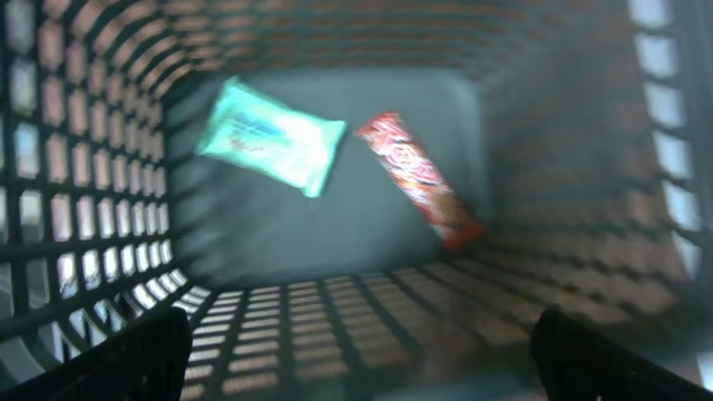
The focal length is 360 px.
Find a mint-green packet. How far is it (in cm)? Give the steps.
Position in the image: (269, 138)
Opposite edges: (212, 114), (332, 161)
Size in pixels = √((332 − 212)² + (161 − 114)²) = 129 px
Actual size ≈ 13.4 cm
Distance = focal length × actual size ÷ size in pixels = 360 × 13.4 ÷ 129 = 37.4 cm
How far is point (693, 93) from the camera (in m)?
0.214
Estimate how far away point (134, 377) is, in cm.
7.6
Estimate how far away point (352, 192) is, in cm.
41.1
